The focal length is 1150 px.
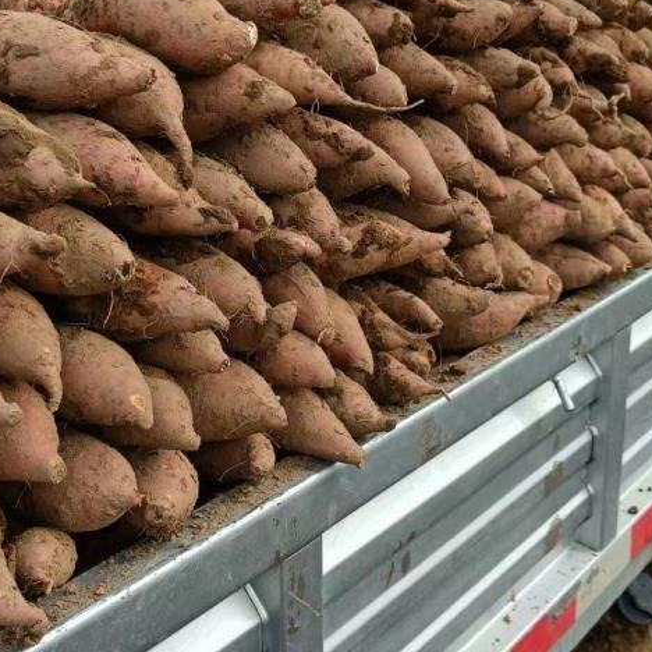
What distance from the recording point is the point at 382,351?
158cm

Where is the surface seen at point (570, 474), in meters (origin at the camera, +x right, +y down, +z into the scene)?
(0.41, 0.25, 1.94)

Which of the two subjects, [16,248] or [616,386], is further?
[616,386]

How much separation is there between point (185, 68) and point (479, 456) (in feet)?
2.23

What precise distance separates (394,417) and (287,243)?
0.90ft

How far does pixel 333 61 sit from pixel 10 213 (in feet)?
1.80

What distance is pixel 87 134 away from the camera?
1239 millimetres

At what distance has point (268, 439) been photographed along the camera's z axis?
1.36 m

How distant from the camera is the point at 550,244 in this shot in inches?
78.6

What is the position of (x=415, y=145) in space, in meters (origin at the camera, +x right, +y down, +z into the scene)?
(0.13, -0.26, 1.64)

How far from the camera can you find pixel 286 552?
128cm

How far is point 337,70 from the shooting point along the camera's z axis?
1540mm

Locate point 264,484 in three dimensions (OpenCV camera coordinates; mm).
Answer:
(-71, 181, 1326)

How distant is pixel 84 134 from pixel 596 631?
7.68 ft

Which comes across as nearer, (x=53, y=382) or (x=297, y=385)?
(x=53, y=382)

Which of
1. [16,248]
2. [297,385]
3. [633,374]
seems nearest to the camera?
[16,248]

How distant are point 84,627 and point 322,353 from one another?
1.65 feet

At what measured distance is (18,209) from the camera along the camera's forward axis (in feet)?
3.84

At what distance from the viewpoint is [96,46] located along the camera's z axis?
1.26 meters

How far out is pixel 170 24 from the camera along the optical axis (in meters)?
1.34

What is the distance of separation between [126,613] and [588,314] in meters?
1.02

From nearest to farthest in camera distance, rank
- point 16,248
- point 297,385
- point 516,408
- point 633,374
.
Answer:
point 16,248 → point 297,385 → point 516,408 → point 633,374

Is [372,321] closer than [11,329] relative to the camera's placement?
No
